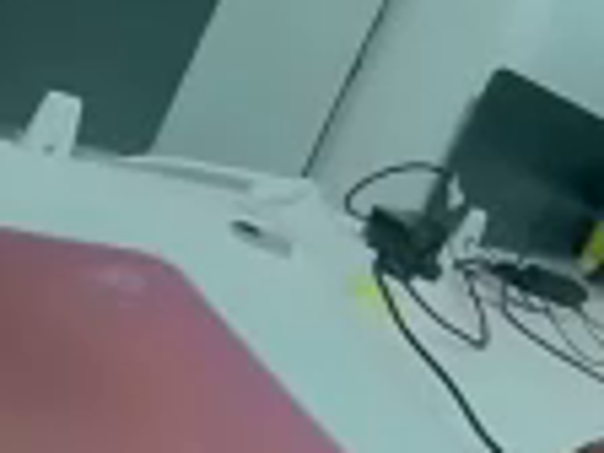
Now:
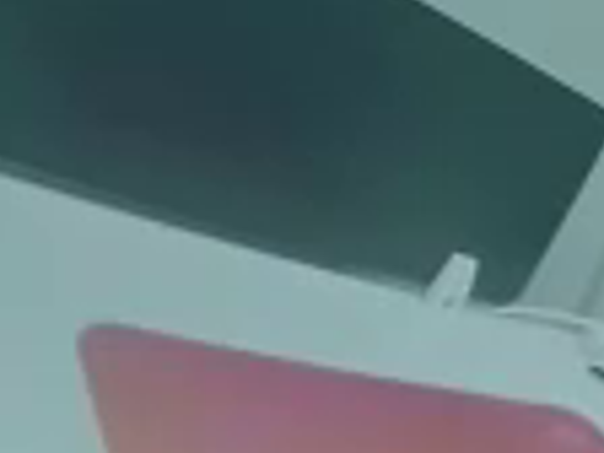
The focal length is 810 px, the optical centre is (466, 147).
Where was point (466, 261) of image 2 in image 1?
[67, 101]
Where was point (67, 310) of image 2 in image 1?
out of view
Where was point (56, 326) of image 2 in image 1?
out of view
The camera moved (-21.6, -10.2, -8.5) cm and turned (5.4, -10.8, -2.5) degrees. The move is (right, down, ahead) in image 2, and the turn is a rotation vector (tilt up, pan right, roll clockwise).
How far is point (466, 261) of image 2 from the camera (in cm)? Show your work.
Match in image 1: (67, 101)
Lens distortion: too large to triangulate
Depth ≈ 79.9 cm
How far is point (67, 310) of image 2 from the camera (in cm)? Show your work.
Match in image 1: out of view, so can't triangulate
Depth ≈ 42.2 cm
